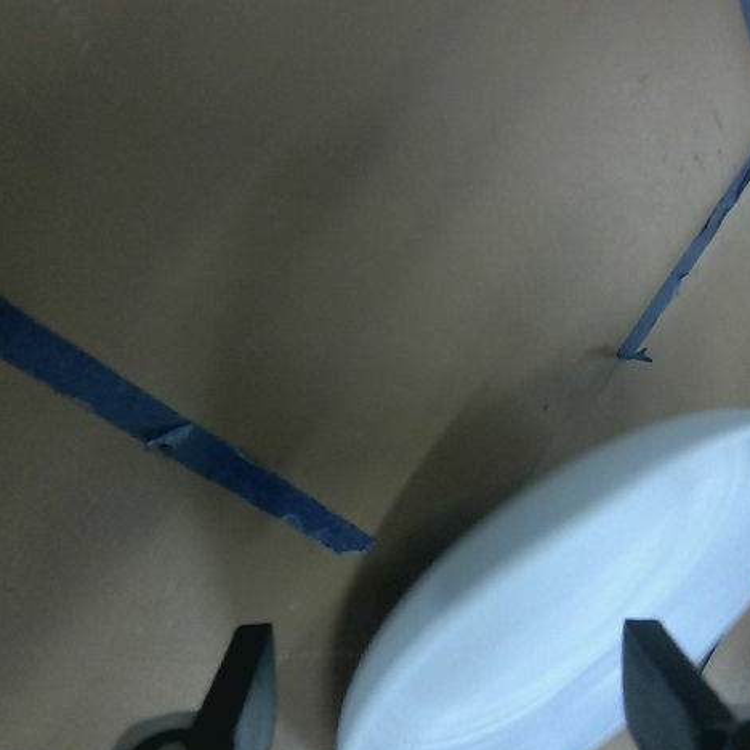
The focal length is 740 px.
Distance the end effector must still advance to come level with the plate at pixel (590, 592) in cm? Round it. Tell me briefly.
14 cm along the approach axis.

How much left-right adjustment before the fingers are lined up with the plate at pixel (590, 592) in cm? Round it. Tell me briefly.
7 cm right, approximately.

